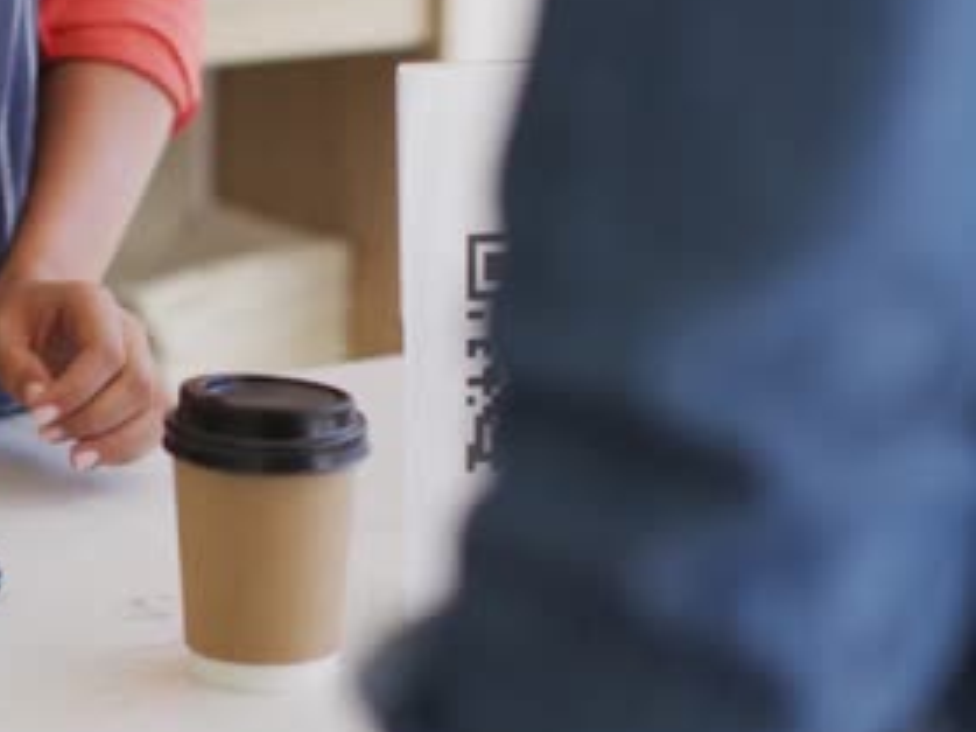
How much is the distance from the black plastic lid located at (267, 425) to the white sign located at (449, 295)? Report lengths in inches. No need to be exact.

5

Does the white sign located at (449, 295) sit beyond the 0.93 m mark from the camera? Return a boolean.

True

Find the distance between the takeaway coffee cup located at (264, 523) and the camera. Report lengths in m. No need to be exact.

1.41

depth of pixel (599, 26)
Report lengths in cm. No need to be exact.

85

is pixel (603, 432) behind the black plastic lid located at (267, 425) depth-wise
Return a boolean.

False

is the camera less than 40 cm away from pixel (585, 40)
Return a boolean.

False

